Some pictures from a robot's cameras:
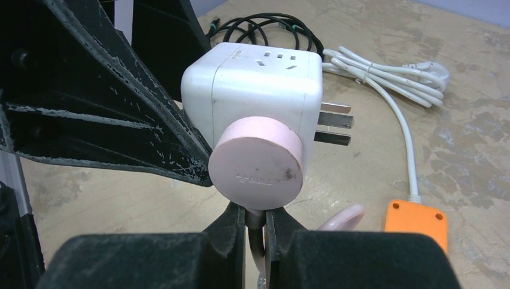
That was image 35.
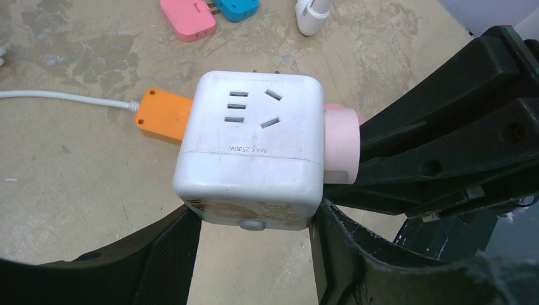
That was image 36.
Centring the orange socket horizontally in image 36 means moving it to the right.
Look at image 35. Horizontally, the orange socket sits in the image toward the right.
